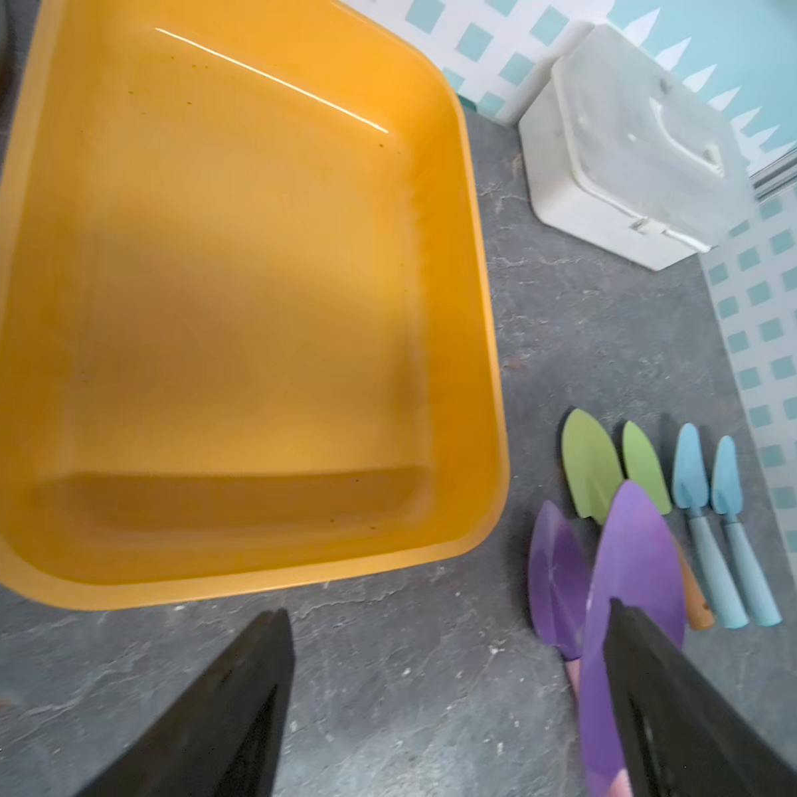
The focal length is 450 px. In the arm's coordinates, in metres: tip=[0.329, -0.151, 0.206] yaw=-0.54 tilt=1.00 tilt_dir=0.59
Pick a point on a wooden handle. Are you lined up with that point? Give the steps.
Wooden handle: pixel (708, 618)
Going straight down, the gripper lands at: (249, 610)
Error right in the image ≈ 0.404 m
Error up in the image ≈ -0.017 m
Image right, in the arm's axes = (cos(yaw), sin(yaw)) = (cos(-0.54), sin(-0.54)) = (0.858, -0.514)
Image up, in the arm's axes = (-sin(yaw), cos(yaw)) = (0.514, 0.858)
Move = error right × image right + error up × image up = 0.404 × (0.858, -0.514) + (-0.017) × (0.514, 0.858) = (0.338, -0.222) m
Goal = tip + move = (0.329, -0.151) + (0.338, -0.222) = (0.667, -0.373) m
Distance to move = √(0.338² + (-0.222)²) = 0.404 m
Lined up (within 0.02 m)? 0.404 ≥ 0.02, so no
